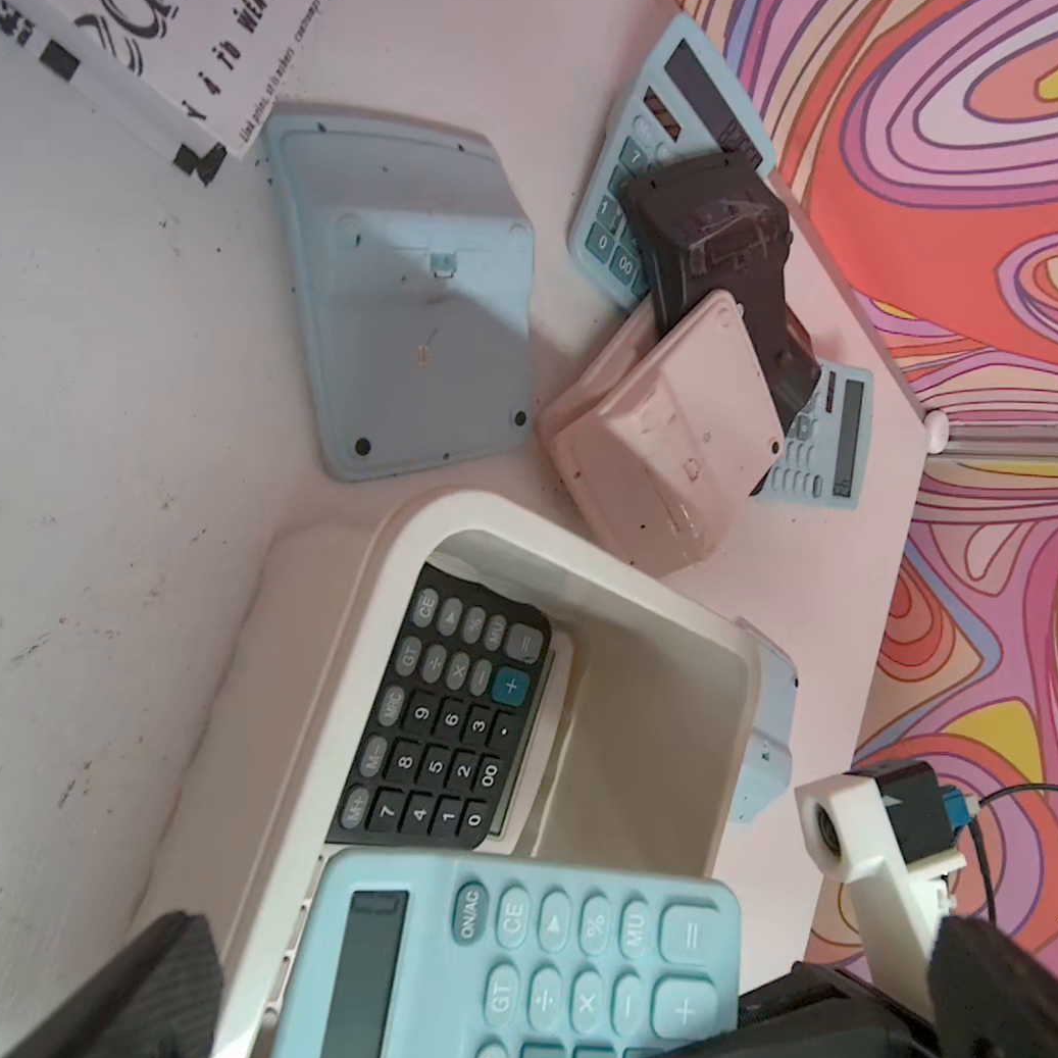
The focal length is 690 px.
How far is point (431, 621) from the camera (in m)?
0.323
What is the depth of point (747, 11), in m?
0.462
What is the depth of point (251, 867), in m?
0.182
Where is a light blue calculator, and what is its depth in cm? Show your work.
Position in the image: (820, 463)
Opposite edges: (807, 503), (840, 366)
Size in pixels = √((840 − 807)² + (503 − 366)²) = 141 px
True size ≈ 11.8 cm
Distance = focal length × true size ÷ size in pixels = 690 × 11.8 ÷ 141 = 57.7 cm
